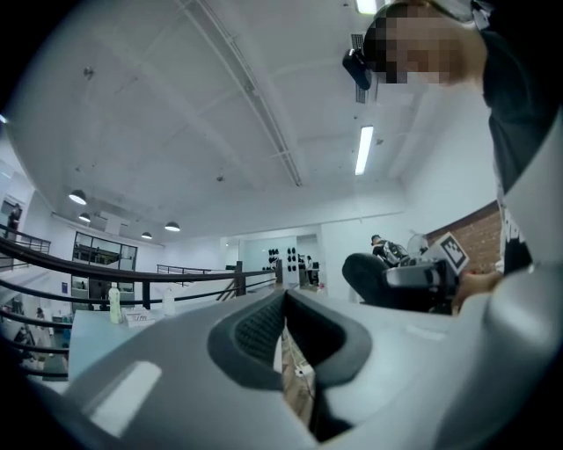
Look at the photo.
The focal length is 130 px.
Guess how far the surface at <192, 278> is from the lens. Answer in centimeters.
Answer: 113.0 centimeters.
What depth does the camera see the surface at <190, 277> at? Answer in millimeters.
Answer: 1117 millimeters.
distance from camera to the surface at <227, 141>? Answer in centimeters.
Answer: 255.6 centimeters.
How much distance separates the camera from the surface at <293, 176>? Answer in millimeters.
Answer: 3649 millimeters.
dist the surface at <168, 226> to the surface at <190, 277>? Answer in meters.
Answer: 3.845 meters.
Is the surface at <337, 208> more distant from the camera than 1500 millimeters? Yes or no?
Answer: Yes.
